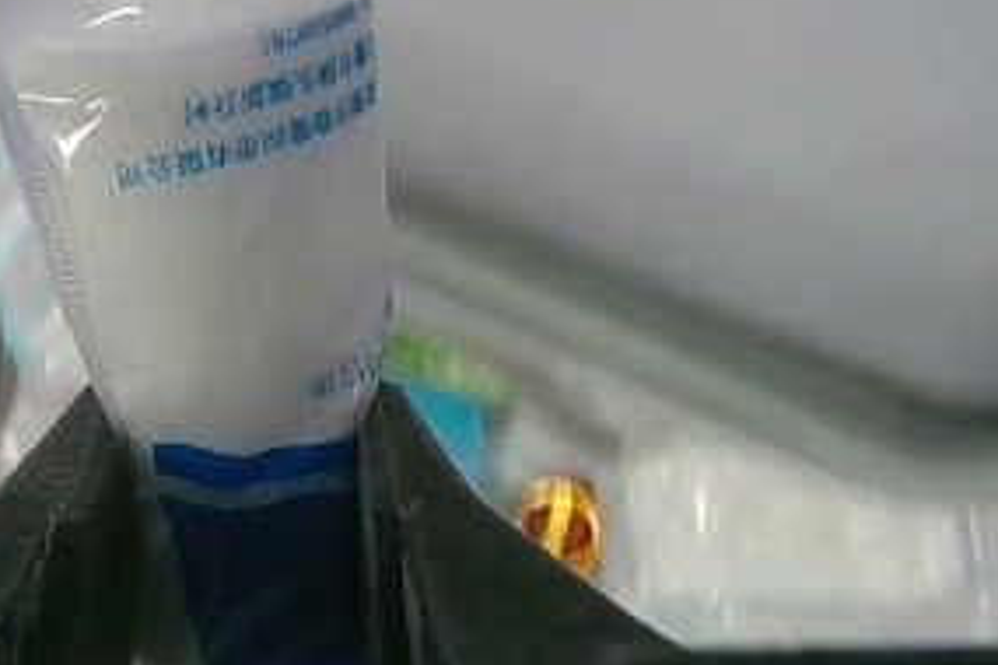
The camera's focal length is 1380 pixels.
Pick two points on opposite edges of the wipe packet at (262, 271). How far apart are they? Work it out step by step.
Physical span: about 3.0 cm
Edges: (57, 287), (385, 262)
Span in pixels = sqrt((385 - 57)^2 + (287 - 262)^2) = 329 px
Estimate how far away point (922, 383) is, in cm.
32.9
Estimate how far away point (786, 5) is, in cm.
33.8
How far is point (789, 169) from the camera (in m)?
0.337
